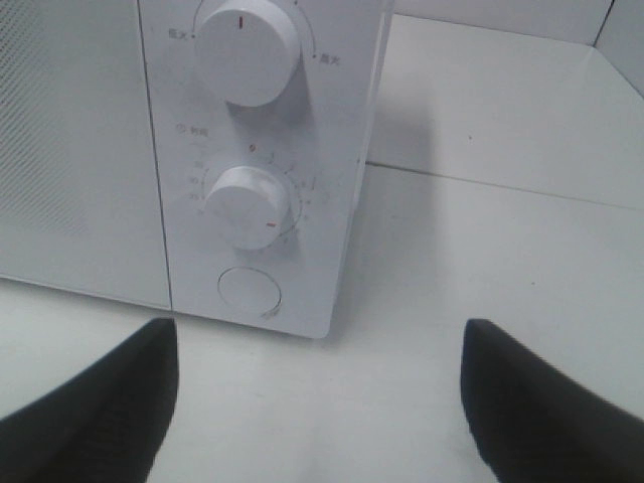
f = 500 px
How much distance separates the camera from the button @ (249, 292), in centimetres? Seen from the camera, the button @ (249, 292) lies at a depth of 27.5 cm.
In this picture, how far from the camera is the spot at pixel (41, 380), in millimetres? In this image, the depth of the spot at pixel (41, 380) is roughly 266 mm.
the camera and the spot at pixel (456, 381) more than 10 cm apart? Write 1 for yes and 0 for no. 1
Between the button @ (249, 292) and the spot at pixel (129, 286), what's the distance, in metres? The button @ (249, 292) and the spot at pixel (129, 286) sit about 0.071 m from each other.
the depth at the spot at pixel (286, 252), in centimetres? From where the picture was taken, the spot at pixel (286, 252) is about 25.4 cm away.
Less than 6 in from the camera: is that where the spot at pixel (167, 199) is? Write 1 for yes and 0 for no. 0
